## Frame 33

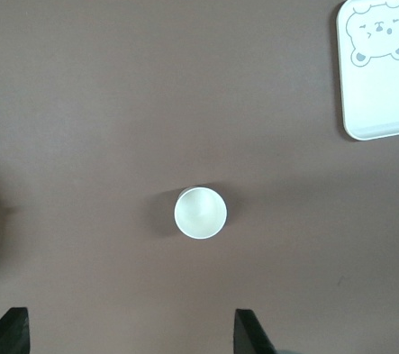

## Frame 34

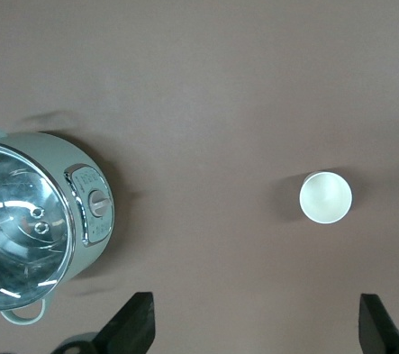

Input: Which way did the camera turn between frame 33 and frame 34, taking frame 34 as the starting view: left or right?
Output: right
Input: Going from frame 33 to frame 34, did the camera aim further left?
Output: yes
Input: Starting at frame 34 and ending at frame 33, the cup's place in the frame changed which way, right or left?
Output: left
